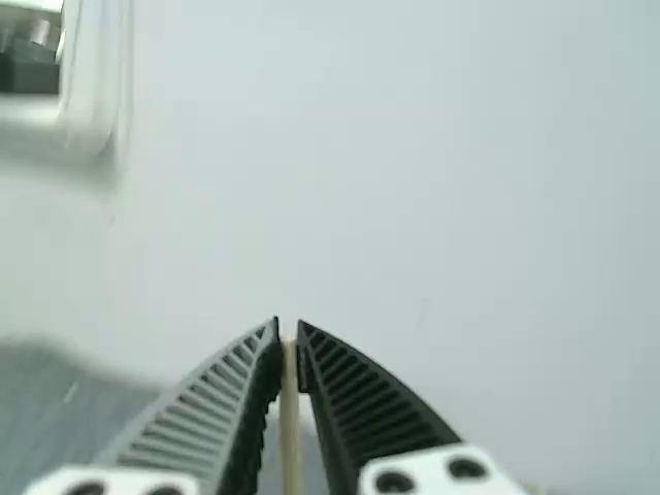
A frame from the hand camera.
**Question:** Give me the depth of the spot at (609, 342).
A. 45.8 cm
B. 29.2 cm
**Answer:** A. 45.8 cm

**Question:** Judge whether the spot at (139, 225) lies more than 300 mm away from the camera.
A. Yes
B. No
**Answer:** A. Yes

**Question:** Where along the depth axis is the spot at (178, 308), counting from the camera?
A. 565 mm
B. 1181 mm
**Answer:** A. 565 mm

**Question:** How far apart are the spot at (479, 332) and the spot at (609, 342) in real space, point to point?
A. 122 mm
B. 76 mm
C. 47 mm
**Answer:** A. 122 mm

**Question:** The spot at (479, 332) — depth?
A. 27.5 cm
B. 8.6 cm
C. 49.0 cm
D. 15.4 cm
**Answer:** C. 49.0 cm

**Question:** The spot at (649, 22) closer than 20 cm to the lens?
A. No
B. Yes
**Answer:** A. No

